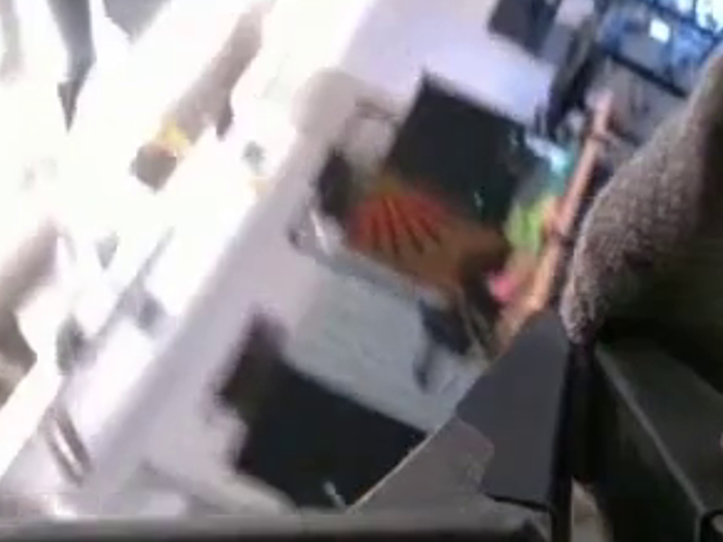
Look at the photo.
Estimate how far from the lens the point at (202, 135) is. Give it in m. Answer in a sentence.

The z-distance from the camera to the point at (202, 135) is 4.062 meters.

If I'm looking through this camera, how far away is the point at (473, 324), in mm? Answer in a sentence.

The point at (473, 324) is at a depth of 3593 millimeters.

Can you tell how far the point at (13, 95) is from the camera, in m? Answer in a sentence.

The camera sees the point at (13, 95) at a depth of 3.462 meters.

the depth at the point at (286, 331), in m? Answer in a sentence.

The distance from the camera to the point at (286, 331) is 3.760 meters.

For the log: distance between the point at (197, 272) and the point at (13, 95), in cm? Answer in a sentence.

distance from the point at (197, 272) to the point at (13, 95) is roughly 105.8 centimeters

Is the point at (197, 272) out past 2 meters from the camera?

Yes.

